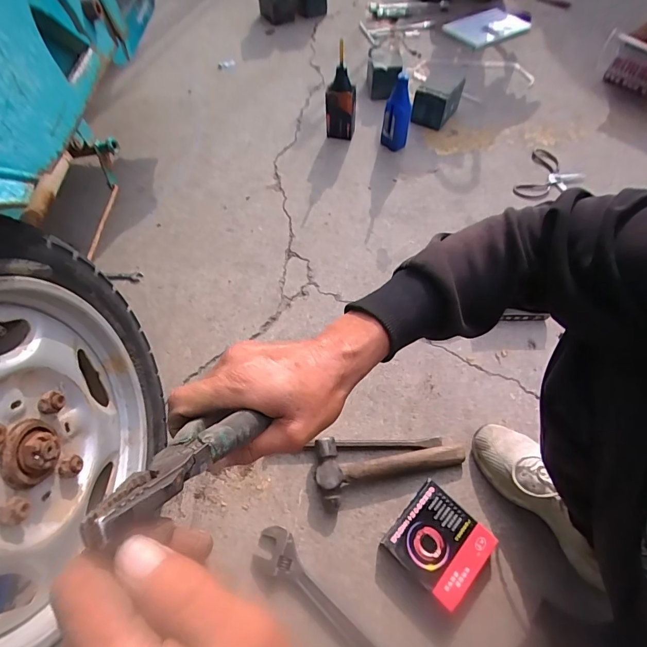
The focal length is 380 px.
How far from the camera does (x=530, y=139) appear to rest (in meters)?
1.155

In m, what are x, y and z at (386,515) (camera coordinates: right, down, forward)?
(0.101, 0.310, 0.616)

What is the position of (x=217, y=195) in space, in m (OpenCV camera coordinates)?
(-0.287, -0.345, 1.031)

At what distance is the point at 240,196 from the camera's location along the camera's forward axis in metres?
1.011

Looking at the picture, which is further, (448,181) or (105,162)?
(448,181)

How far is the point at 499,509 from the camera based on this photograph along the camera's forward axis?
0.622 metres

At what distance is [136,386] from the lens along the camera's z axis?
0.505 m

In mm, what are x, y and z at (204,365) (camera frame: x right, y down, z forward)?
(-235, 83, 757)

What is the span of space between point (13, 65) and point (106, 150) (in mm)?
368

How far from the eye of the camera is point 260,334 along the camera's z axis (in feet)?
2.564

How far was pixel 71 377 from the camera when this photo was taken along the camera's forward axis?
1.349 ft

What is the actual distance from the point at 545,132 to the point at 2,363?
1.400 metres

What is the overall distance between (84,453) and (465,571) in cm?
52.9

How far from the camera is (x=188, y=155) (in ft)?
3.599

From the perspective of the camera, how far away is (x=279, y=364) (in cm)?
26.5

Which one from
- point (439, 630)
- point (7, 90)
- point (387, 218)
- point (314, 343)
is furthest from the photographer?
point (387, 218)

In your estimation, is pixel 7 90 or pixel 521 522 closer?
pixel 7 90

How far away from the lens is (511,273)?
1.084ft

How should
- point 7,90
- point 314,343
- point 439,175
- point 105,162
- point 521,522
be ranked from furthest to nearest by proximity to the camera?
point 439,175 > point 105,162 > point 521,522 > point 7,90 > point 314,343

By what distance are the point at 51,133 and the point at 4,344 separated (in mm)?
209

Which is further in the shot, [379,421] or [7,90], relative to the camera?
[379,421]

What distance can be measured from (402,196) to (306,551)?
829 millimetres

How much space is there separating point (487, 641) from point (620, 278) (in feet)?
1.724
